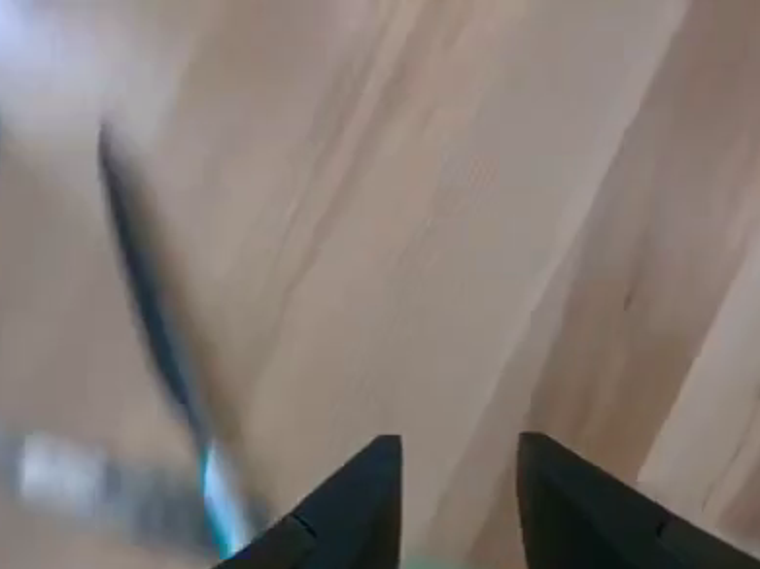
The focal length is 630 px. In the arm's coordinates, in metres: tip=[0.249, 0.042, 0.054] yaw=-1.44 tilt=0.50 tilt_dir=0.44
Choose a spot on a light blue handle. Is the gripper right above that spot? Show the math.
Light blue handle: pixel (173, 397)
Spot straight below the gripper: (487, 453)
Gap right in the image ≈ -0.093 m
Gap up in the image ≈ 0.016 m
Image right, in the arm's axes = (cos(yaw), sin(yaw)) = (cos(-1.44), sin(-1.44)) = (0.130, -0.991)
Image up, in the arm's axes = (-sin(yaw), cos(yaw)) = (0.991, 0.130)
Move = gap right × image right + gap up × image up = -0.093 × (0.130, -0.991) + 0.016 × (0.991, 0.130) = (0.004, 0.094) m
New position = tip + move = (0.249, 0.042) + (0.004, 0.094) = (0.253, 0.136) m
Distance to move = √(0.004² + 0.094²) = 0.094 m
Lined up (within 0.02 m)? 0.094 ≥ 0.02, so no
